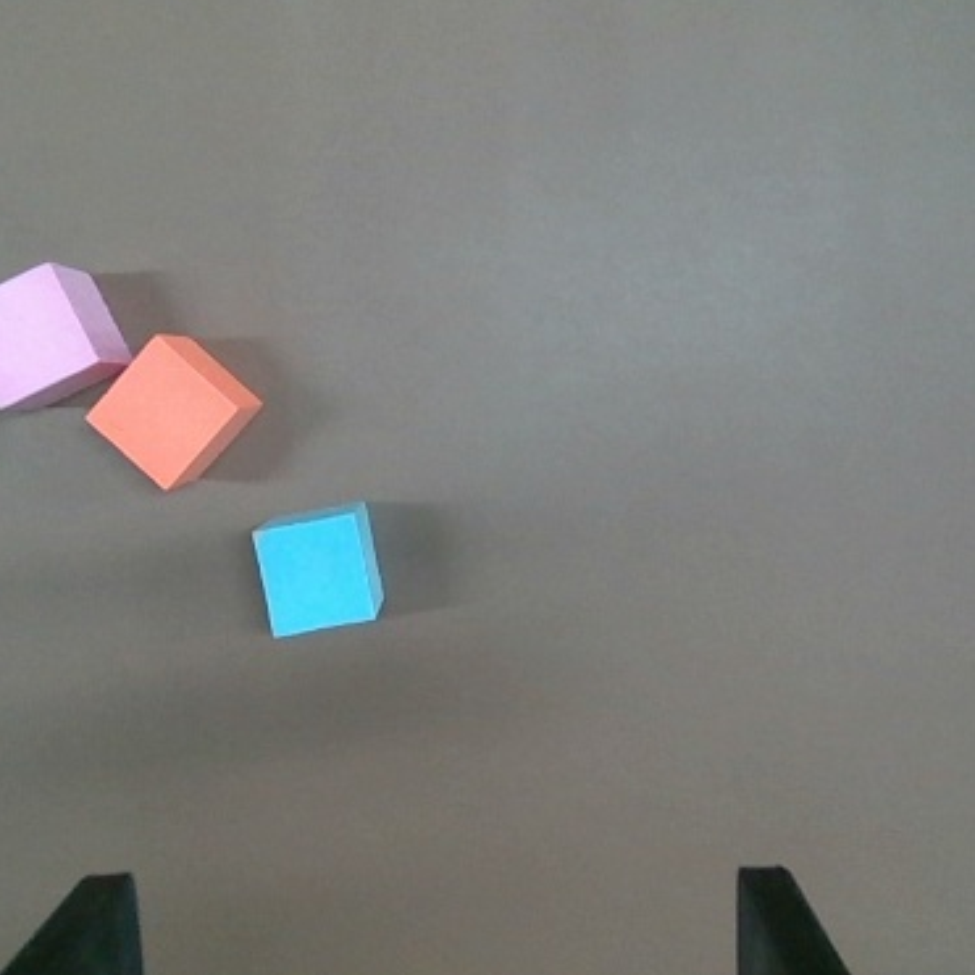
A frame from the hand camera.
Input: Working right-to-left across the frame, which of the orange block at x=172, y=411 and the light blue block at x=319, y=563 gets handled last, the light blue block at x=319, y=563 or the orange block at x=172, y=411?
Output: the orange block
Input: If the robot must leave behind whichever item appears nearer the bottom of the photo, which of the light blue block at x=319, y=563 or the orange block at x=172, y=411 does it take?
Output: the orange block
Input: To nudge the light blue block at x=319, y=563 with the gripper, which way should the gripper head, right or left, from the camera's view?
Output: left
